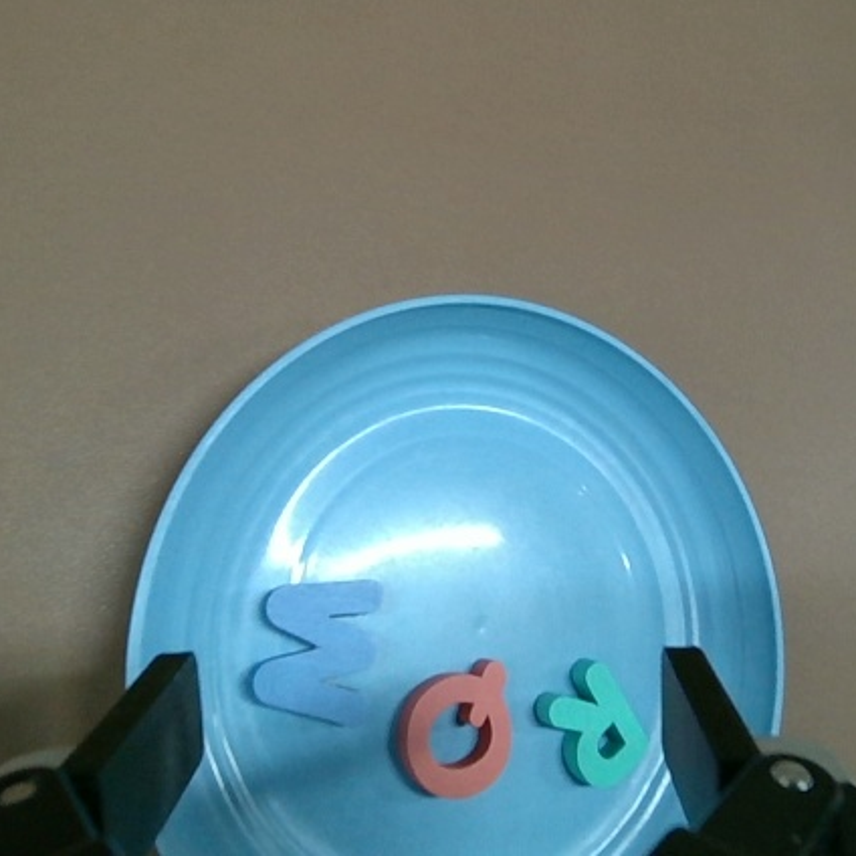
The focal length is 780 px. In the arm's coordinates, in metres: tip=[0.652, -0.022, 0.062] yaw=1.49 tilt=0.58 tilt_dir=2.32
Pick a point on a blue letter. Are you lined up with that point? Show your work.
Blue letter: at (293, 683)
Going straight down, the gripper lands at: (357, 648)
Gap right in the image: about -0.018 m
Gap up in the image: about -0.009 m
Image right, in the arm's axes = (cos(yaw), sin(yaw)) = (cos(1.49), sin(1.49)) = (0.081, 0.997)
Image up, in the arm's axes = (-sin(yaw), cos(yaw)) = (-0.997, 0.081)
Move = gap right * image right + gap up * image up = -0.018 * (0.081, 0.997) + (-0.009) * (-0.997, 0.081) = (0.008, -0.019) m
Target = tip + move = (0.652, -0.022) + (0.008, -0.019) = (0.660, -0.041) m
Length of the move = sqrt(0.008^2 + (-0.019)^2) = 0.021 m
Lined up (within 0.02 m)? 0.021 >= 0.02, so no
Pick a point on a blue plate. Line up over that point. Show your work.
Blue plate: at (477, 457)
Going straight down, the gripper lands at: (357, 648)
Gap right in the image: about 0.038 m
Gap up in the image: about 0.056 m
Image right, in the arm's axes = (cos(yaw), sin(yaw)) = (cos(1.49), sin(1.49)) = (0.081, 0.997)
Image up, in the arm's axes = (-sin(yaw), cos(yaw)) = (-0.997, 0.081)
Move = gap right * image right + gap up * image up = 0.038 * (0.081, 0.997) + 0.056 * (-0.997, 0.081) = (-0.053, 0.042) m
Target = tip + move = (0.652, -0.022) + (-0.053, 0.042) = (0.599, 0.020) m
Length of the move = sqrt((-0.053)^2 + 0.042^2) = 0.068 m
Already lined up (within 0.02 m)? 0.068 >= 0.02, so no
